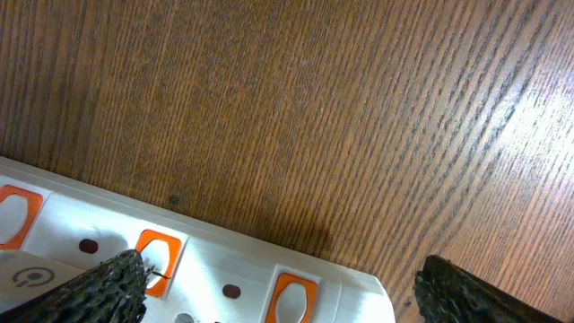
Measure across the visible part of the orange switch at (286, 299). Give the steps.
Physical span ~ 1.6 cm
Endpoints: (272, 296), (312, 307)
Apparent span = sqrt((312 - 272)**2 + (307 - 296)**2) = 41 px
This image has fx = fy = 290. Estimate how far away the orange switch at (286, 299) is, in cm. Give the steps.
Depth = focal length * physical span / apparent span = 290 * 1.6 / 41 = 11.3 cm
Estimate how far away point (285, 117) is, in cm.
12.4
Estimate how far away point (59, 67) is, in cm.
12.4
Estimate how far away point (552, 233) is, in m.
0.129
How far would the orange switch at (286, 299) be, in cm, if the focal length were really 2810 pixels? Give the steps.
Depth = focal length * physical span / apparent span = 2810 * 1.6 / 41 = 109.7 cm
